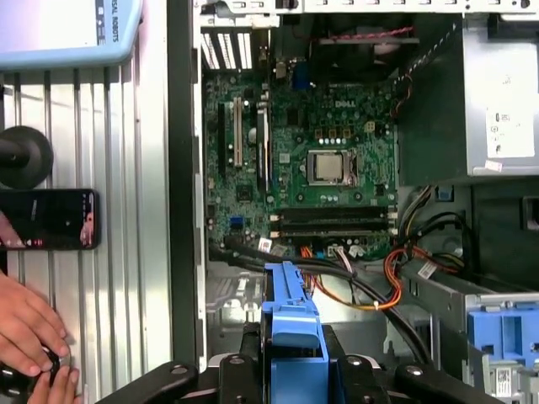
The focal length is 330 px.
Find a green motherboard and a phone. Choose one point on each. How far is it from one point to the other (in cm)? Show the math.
Green motherboard: at (330, 157), depth ≈ 42.4 cm
Phone: at (40, 219), depth ≈ 42.6 cm
Offset in the image plane ≈ 38.3 cm
Depth offset = 42.6 - 42.4 = 0.2 cm
Total distance = √(offset in the image plane² + depth offset²) = √(38.3² + 0.2²) = 38.3 cm
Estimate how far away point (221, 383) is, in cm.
9.5
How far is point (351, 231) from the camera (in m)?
0.417
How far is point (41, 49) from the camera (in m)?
0.407
